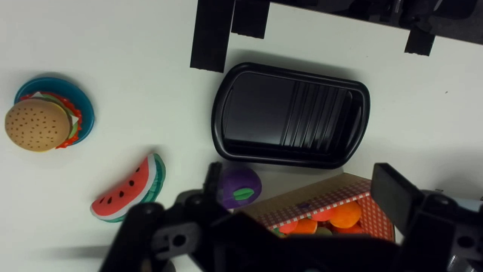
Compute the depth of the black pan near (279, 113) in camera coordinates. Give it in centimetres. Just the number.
45
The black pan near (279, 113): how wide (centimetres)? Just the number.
15
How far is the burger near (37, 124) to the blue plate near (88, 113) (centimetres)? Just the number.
7
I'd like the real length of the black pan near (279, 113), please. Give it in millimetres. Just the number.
257
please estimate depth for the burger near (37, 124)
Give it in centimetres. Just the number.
35
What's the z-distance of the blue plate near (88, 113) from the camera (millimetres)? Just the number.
406
